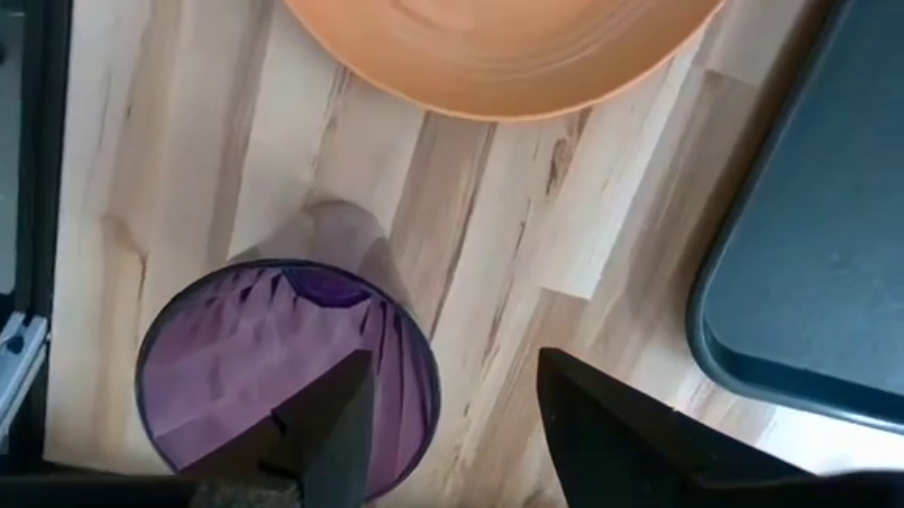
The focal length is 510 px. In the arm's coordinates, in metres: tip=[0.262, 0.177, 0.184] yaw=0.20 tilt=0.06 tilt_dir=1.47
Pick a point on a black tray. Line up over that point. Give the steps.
Black tray: pixel (798, 291)
Where the gripper would land: (427, 211)
Offset right in the image ≈ 0.243 m
Offset up in the image ≈ -0.051 m
Image right, in the arm's axes = (cos(yaw), sin(yaw)) = (cos(0.20), sin(0.20)) = (0.980, 0.199)
Image up, in the arm's axes = (-sin(yaw), cos(yaw)) = (-0.199, 0.980)
Move = offset right × image right + offset up × image up = 0.243 × (0.980, 0.199) + (-0.051) × (-0.199, 0.980) = (0.248, -0.002) m
Goal = tip + move = (0.262, 0.177) + (0.248, -0.002) = (0.510, 0.175) m
Length of the move = √(0.248² + (-0.002)²) = 0.248 m
Lined up already (within 0.02 m)? 0.248 ≥ 0.02, so no
